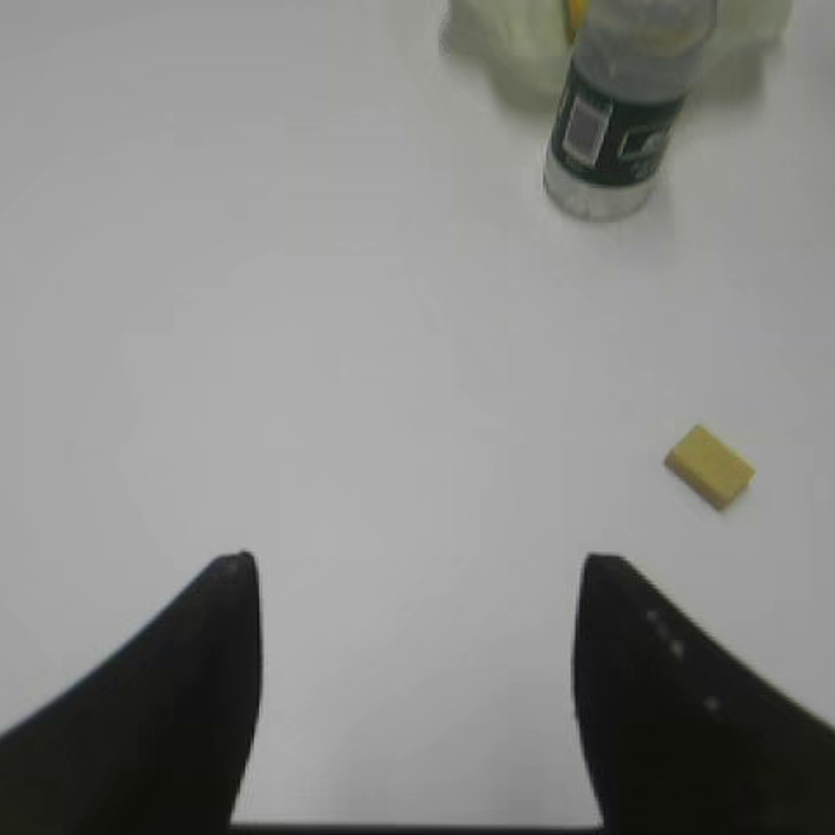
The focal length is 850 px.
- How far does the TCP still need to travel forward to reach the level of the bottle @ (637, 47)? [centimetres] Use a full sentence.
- To be level with the bottle @ (637, 47), the gripper must still advance 30.1 cm.
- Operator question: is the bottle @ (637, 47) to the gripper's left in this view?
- No.
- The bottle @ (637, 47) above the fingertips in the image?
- Yes.
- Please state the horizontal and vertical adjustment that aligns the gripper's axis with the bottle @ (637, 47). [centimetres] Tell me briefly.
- Move the gripper 9.9 cm right and 7.9 cm up.
